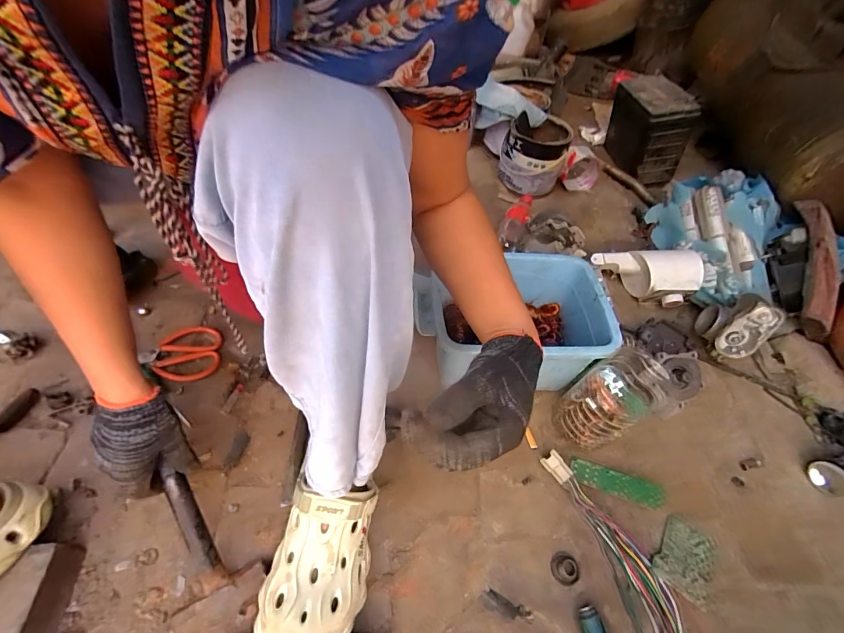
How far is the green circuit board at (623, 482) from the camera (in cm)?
57.3
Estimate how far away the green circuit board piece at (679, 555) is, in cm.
52.1
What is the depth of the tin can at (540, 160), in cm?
100.8
